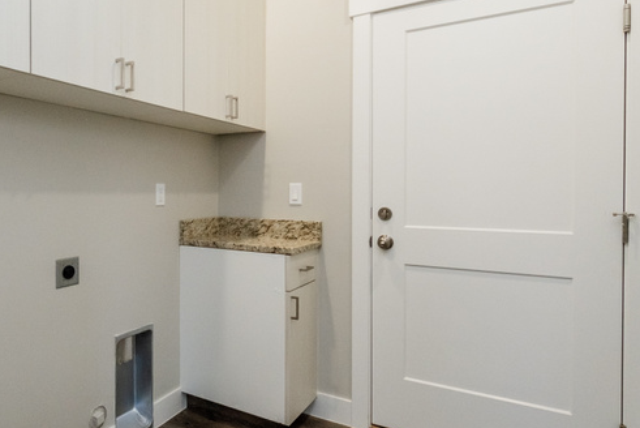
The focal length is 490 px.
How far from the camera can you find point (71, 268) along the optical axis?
68.3 inches

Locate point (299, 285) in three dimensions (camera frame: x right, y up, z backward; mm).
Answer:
(-138, -332, -2385)

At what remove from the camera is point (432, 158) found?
236 cm

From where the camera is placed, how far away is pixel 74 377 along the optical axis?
1781 millimetres

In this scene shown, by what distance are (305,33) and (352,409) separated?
1890 mm

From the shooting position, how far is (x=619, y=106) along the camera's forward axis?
2.14 meters

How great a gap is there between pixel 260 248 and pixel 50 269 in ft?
3.14

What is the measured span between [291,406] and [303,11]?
6.40ft

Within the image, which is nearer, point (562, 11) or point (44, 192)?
point (44, 192)

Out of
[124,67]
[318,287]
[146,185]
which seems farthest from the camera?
[318,287]

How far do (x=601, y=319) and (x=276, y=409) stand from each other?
133 centimetres

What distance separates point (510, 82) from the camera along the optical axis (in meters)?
2.26

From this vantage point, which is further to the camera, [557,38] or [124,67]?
[557,38]

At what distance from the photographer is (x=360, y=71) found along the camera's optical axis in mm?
2418

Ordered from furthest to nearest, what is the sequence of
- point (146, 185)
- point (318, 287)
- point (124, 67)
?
point (318, 287) → point (146, 185) → point (124, 67)

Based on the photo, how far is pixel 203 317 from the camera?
95.0 inches

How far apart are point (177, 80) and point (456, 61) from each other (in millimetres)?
1222

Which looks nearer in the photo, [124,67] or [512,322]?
[124,67]

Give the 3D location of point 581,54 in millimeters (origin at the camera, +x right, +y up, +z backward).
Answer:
(942, 626, -2171)

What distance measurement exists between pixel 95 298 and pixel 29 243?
41 centimetres

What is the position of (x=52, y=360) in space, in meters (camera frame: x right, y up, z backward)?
(-1.02, -0.56, -1.68)

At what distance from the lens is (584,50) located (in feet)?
7.11

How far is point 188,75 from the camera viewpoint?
1.91 m
